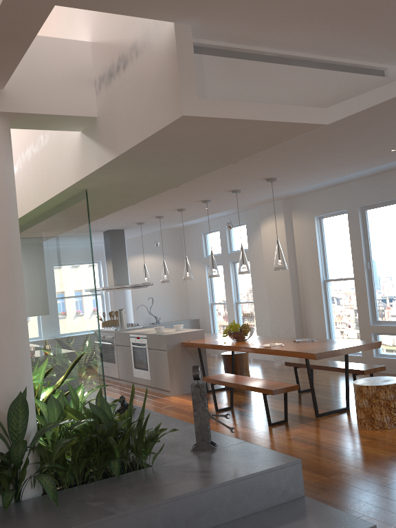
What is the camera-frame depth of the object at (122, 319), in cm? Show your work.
Edge pixels: (121, 308), (123, 330)
Real size parallel to the image plane ≈ 36.3 cm
Apparent size = √((123 − 121)² + (330 − 308)²) = 22 px
Focal length ≈ 610 px
Depth = focal length × real size / apparent size = 610 × 36.3 / 22 = 1006.5 cm
